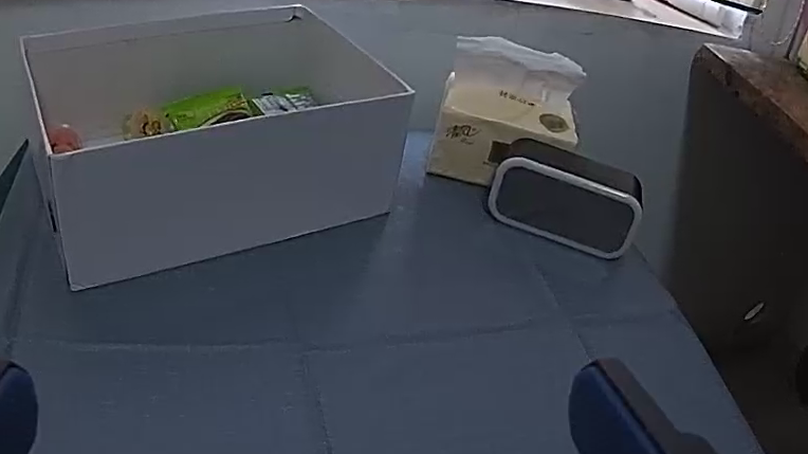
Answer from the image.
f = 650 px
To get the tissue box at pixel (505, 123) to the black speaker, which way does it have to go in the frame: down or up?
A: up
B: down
B
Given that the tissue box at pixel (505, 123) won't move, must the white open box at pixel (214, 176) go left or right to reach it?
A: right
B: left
A
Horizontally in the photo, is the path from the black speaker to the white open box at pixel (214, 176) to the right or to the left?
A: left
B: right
A
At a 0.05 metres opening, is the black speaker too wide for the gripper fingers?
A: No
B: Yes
B
